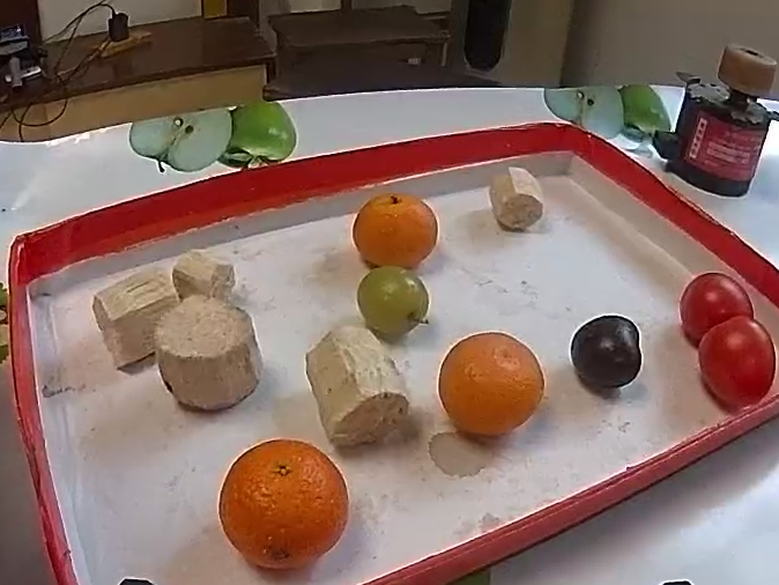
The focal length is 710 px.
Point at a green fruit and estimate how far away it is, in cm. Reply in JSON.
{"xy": [393, 298], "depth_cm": 26.1}
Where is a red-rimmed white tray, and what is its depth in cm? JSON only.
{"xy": [124, 466], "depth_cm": 22.1}
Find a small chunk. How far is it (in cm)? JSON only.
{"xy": [130, 304], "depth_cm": 24.0}
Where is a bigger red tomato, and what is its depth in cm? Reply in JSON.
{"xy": [740, 350], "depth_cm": 24.7}
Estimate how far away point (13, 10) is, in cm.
157.6
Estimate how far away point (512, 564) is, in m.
0.208
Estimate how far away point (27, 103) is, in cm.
144.1
